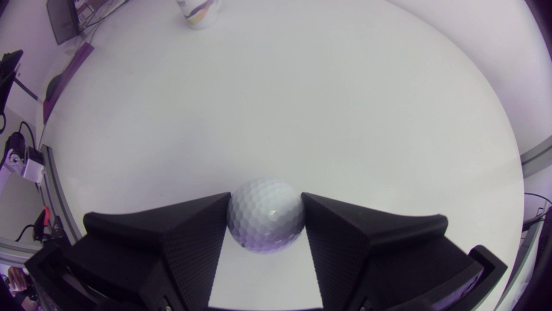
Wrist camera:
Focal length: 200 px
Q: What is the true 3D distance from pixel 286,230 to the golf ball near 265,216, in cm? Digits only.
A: 1.5
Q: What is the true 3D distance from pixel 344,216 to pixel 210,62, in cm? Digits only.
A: 31.5
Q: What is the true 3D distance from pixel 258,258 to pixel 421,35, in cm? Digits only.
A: 55.8
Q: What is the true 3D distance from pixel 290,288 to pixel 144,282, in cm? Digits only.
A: 19.8
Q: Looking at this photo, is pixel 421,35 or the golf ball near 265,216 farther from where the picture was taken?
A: pixel 421,35
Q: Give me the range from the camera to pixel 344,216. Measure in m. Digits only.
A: 0.075
